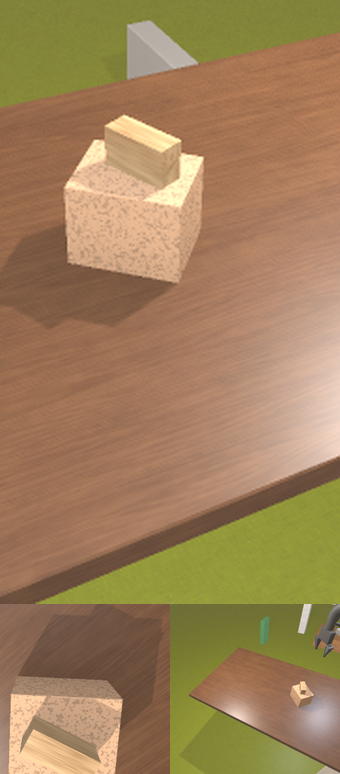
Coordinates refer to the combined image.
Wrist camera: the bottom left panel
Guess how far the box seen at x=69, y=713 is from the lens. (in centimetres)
36.7 centimetres

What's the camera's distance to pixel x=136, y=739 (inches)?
19.1 inches

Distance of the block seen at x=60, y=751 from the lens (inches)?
13.0 inches

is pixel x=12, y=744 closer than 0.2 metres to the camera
Nope

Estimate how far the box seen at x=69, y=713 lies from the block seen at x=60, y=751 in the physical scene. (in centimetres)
5.0 centimetres

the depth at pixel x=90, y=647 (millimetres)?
447 millimetres

